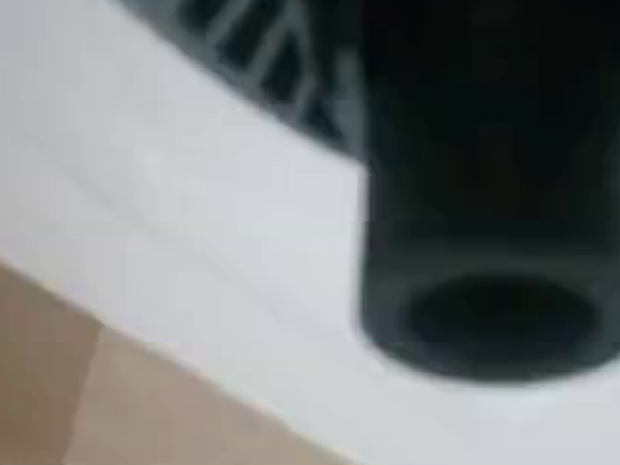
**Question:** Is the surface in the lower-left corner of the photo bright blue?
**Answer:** No, it is beige-brown.

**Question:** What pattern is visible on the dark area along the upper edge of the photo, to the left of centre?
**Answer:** Slanted, grille-like ribs with dark gaps

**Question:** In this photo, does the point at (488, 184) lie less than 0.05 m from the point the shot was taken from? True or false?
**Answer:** false

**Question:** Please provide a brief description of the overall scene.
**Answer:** The photo is a blurry close-up of a large white surface with a curved edge. A dark, rounded object with a recessed end extends down from the top on the right, and part of a dark ribbed area appears at the top. A beige-brown surface is visible at the lower left.

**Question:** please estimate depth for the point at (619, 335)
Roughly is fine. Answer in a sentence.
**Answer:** Measured from the camera, the point at (619, 335) is 0.10 m away.

